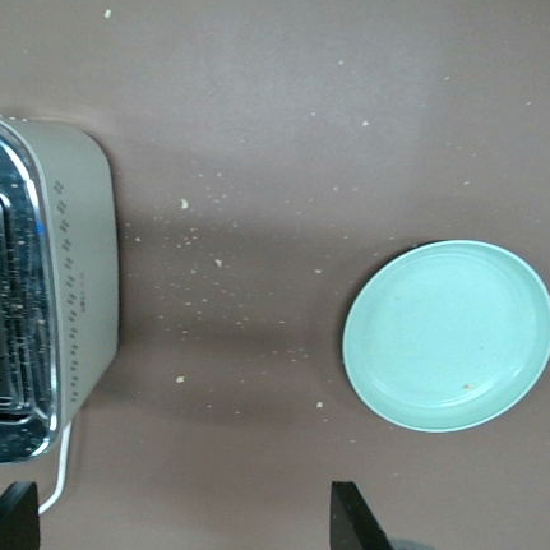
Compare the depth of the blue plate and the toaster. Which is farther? the blue plate
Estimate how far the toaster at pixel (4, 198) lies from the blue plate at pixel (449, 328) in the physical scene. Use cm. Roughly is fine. 42 cm
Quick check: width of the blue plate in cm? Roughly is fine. 20 cm
